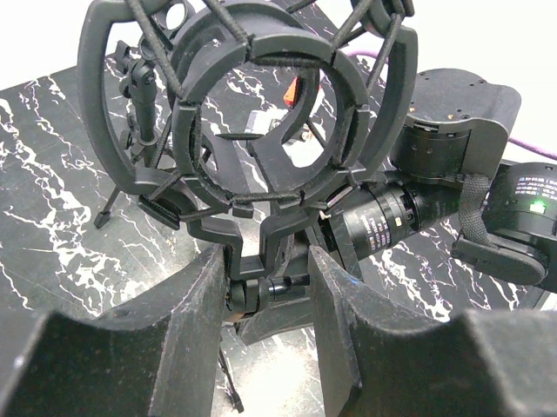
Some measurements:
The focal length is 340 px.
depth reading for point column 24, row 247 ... 0.388 m.
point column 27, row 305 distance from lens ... 0.370 m.
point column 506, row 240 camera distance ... 0.220 m.
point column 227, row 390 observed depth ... 0.398 m.
